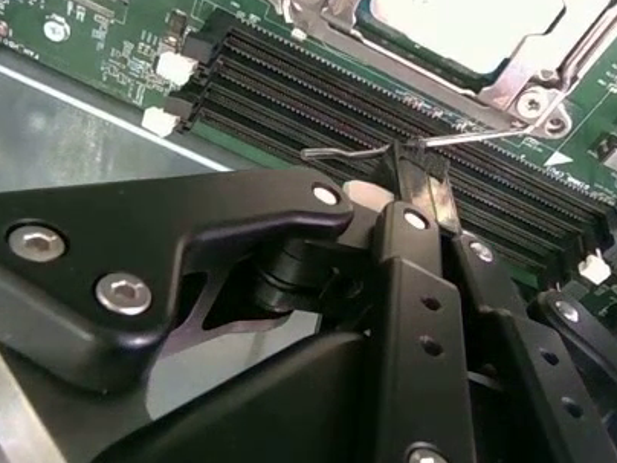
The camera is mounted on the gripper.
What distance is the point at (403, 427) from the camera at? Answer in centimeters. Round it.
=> 7 centimeters
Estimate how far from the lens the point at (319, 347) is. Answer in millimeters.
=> 87 millimeters
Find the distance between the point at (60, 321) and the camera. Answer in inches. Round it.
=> 3 inches
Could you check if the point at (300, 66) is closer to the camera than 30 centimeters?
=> yes
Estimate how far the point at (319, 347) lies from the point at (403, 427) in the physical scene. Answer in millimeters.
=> 21 millimeters
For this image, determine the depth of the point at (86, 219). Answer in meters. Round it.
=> 0.09 meters
